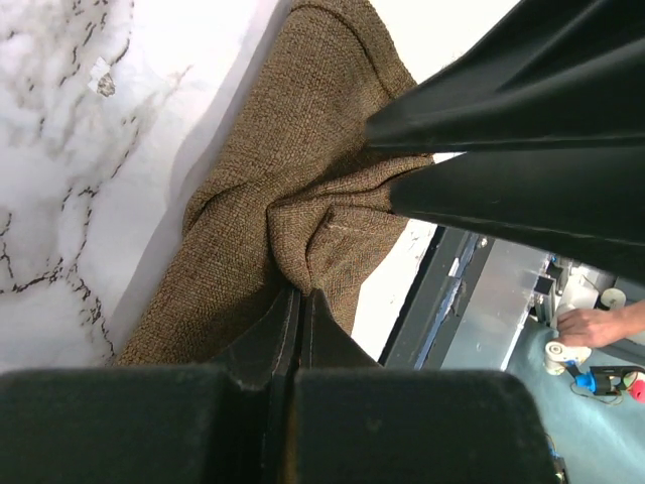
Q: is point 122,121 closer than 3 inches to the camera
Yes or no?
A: no
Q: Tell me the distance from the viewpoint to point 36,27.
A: 3.0 inches
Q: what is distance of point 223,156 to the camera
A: 4.3 inches
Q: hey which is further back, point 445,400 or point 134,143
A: point 134,143
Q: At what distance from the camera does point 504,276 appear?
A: 18.8 inches
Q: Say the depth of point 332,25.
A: 4.5 inches
